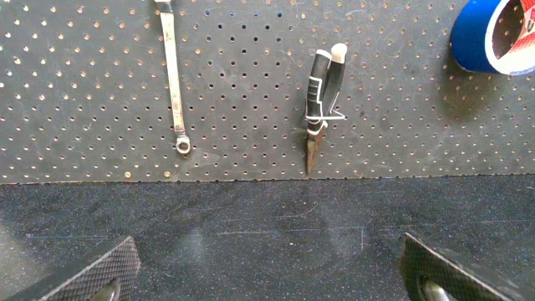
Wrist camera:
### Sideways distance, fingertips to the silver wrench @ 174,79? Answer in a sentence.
It's 11.6 cm left.

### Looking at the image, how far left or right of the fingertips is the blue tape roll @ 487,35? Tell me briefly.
Roughly 21.7 cm right.

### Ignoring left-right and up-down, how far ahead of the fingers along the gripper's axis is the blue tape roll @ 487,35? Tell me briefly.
24.4 cm from the fingertips.

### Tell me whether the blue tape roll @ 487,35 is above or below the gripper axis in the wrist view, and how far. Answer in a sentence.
The blue tape roll @ 487,35 is 5.7 cm up.

